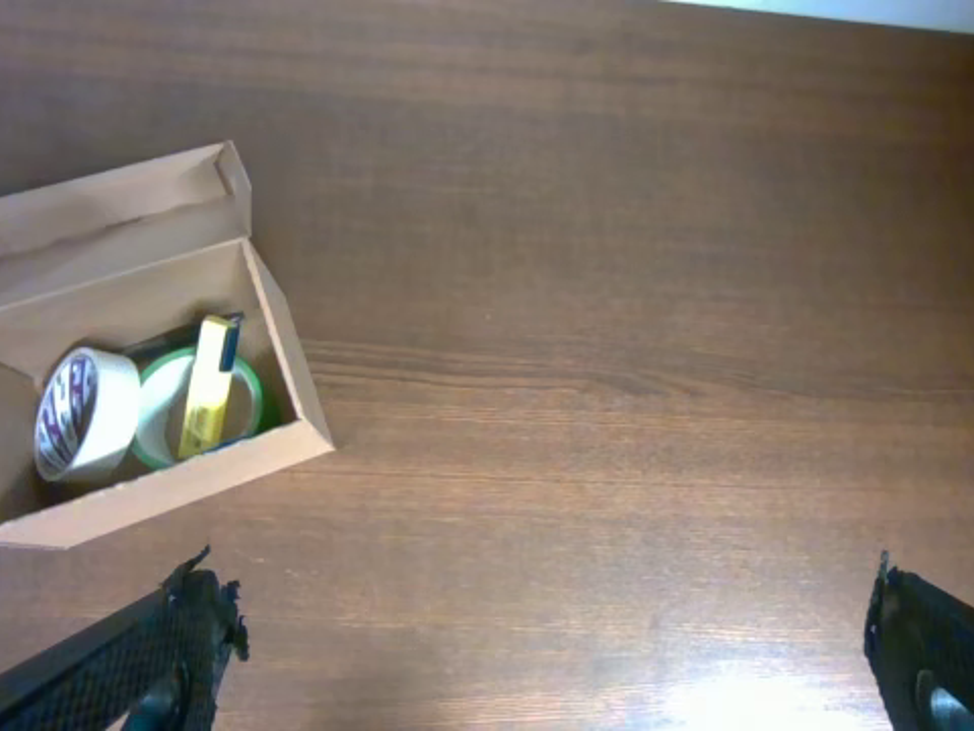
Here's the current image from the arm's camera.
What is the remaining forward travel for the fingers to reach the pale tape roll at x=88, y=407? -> 30.0 centimeters or so.
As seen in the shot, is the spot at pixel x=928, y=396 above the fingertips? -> Yes.
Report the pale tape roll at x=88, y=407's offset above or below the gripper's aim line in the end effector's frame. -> Move 13.0 centimeters down.
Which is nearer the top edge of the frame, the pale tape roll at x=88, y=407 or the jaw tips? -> The pale tape roll at x=88, y=407 is closer to the top edge than the jaw tips.
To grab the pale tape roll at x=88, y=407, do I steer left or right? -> Confirmed: left.
